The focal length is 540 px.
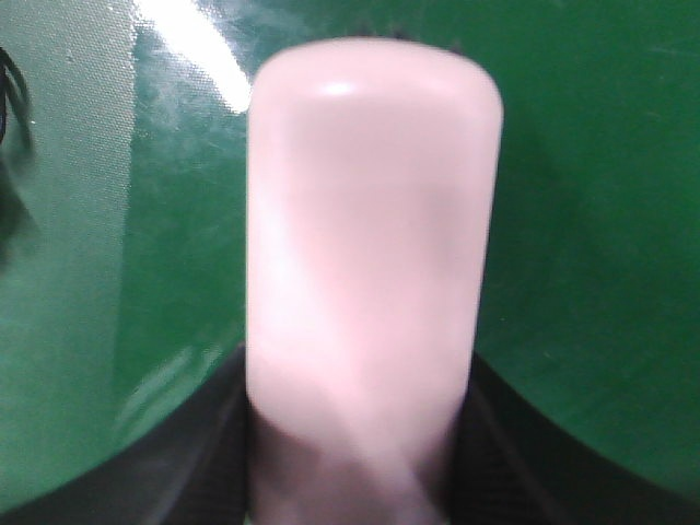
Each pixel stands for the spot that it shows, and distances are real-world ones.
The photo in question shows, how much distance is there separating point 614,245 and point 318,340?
0.17m

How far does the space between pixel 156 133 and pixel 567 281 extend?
17.7cm

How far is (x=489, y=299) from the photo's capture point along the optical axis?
0.752 feet

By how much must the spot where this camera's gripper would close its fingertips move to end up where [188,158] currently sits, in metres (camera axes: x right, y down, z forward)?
(-0.064, -0.065, 0.096)

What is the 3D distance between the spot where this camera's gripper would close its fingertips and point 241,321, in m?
0.12

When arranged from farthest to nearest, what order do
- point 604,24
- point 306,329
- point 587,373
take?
1. point 587,373
2. point 604,24
3. point 306,329

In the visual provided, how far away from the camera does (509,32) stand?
0.20m

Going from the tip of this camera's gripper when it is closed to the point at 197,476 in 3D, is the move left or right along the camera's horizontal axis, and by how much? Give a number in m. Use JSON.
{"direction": "left", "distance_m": 0.019}

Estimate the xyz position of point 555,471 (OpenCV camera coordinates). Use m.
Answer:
(0.026, 0.029, 0.069)

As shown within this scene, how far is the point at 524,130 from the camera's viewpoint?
20.9 centimetres

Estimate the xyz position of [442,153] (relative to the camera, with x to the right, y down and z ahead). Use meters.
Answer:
(0.014, -0.014, 0.083)

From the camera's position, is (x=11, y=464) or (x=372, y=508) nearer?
(x=372, y=508)

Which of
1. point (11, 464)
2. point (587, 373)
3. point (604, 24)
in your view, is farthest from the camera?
point (11, 464)

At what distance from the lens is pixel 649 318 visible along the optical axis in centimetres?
22.8

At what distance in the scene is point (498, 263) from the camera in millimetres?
224

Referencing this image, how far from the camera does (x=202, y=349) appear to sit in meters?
0.24

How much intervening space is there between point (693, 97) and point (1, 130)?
0.26 m

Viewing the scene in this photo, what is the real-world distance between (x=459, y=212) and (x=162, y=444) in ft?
0.19

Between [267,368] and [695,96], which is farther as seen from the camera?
[695,96]

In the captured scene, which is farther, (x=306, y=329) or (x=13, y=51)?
(x=13, y=51)

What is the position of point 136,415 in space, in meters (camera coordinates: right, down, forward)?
(-0.099, 0.079, 0.251)

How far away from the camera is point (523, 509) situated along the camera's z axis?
6.6 centimetres

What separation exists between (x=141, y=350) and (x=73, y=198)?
0.235ft

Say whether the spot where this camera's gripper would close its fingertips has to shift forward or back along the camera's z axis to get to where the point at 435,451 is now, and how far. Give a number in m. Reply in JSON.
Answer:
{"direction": "back", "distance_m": 0.021}

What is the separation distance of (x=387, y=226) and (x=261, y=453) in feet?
0.16

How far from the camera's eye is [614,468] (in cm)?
7.0

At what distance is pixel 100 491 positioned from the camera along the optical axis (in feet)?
0.21
